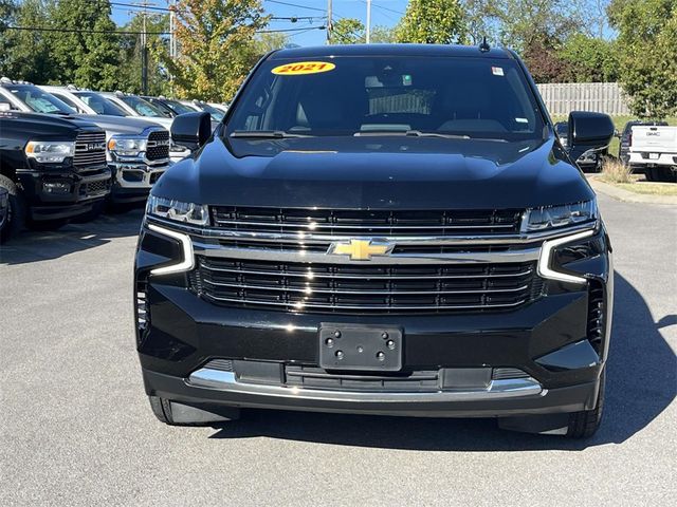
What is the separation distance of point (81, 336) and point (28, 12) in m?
60.0

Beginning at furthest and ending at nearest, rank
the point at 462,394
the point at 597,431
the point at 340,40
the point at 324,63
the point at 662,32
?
the point at 340,40 > the point at 662,32 > the point at 324,63 > the point at 597,431 > the point at 462,394

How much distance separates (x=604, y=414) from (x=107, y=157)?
9.83 m

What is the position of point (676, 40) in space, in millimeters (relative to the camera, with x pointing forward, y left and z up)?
(26625, -10563, 6662)

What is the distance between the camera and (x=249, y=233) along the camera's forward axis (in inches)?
138

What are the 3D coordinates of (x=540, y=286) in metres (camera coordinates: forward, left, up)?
(3.47, -0.82, -0.14)

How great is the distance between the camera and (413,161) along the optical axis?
383 centimetres

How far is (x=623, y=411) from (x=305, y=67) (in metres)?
2.77

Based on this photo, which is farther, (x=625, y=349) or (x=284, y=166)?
(x=625, y=349)

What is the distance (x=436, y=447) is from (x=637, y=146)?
1703cm

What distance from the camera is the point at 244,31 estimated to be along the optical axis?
33.0 metres

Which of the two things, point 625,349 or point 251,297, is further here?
point 625,349

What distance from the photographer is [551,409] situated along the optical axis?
3541 millimetres

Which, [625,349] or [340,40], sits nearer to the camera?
[625,349]

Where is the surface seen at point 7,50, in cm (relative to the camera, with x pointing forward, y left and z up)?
(5228, 2029, 1250)

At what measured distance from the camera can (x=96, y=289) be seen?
7.71 meters

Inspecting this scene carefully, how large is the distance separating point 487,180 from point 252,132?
165 centimetres

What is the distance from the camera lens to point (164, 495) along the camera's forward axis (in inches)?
138

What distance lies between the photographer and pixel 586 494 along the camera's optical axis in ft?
11.6

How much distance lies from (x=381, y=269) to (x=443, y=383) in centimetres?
53

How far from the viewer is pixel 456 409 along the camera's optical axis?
11.3 ft

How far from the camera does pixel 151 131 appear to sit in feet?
43.3

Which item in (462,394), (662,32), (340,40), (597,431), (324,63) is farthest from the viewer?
(340,40)
